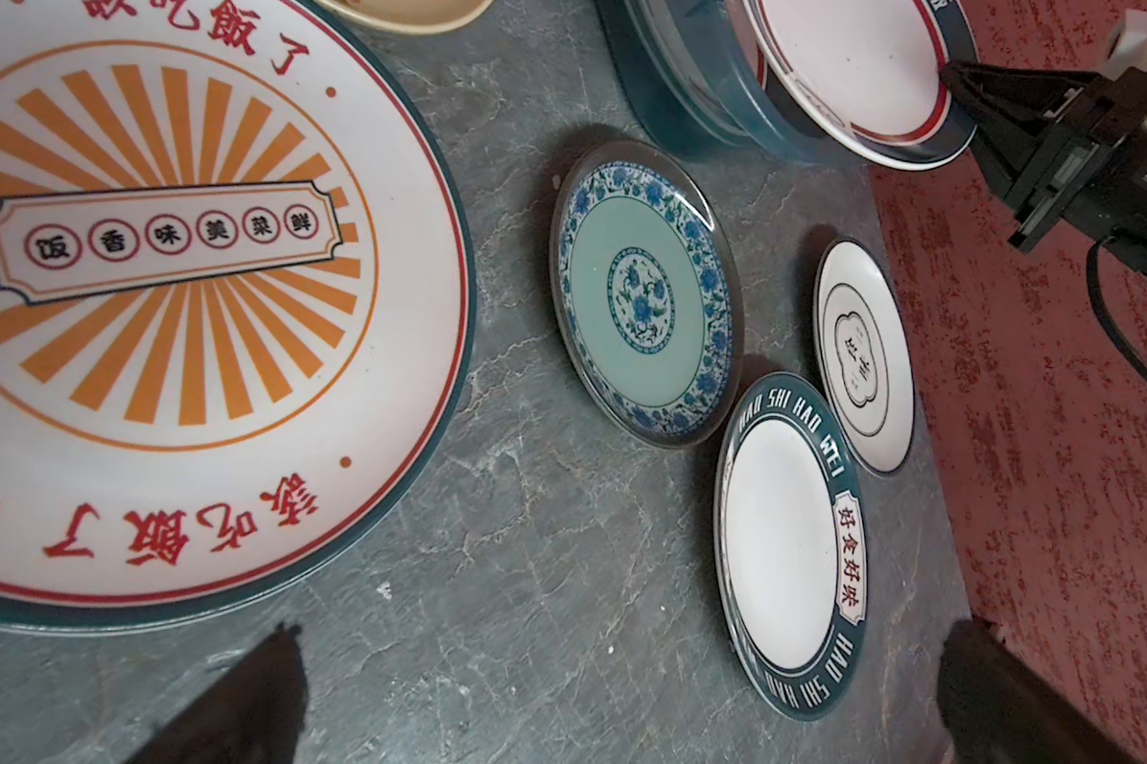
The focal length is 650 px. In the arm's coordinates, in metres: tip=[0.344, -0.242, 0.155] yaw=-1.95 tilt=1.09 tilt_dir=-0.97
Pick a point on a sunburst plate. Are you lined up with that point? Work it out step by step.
Sunburst plate: pixel (89, 260)
Going straight down, the gripper lands at: (243, 615)
Gap right in the image: about -0.057 m
Gap up in the image: about 0.085 m
Image right, in the arm's axes = (cos(yaw), sin(yaw)) = (cos(-1.95), sin(-1.95)) = (-0.370, -0.929)
Image up, in the arm's axes = (-sin(yaw), cos(yaw)) = (0.929, -0.370)
Move = gap right * image right + gap up * image up = -0.057 * (-0.370, -0.929) + 0.085 * (0.929, -0.370) = (0.100, 0.022) m
Target = tip + move = (0.344, -0.242) + (0.100, 0.022) = (0.444, -0.220) m
Distance to move = sqrt(0.100^2 + 0.022^2) = 0.102 m
Lined up (within 0.02 m)? 0.102 >= 0.02, so no
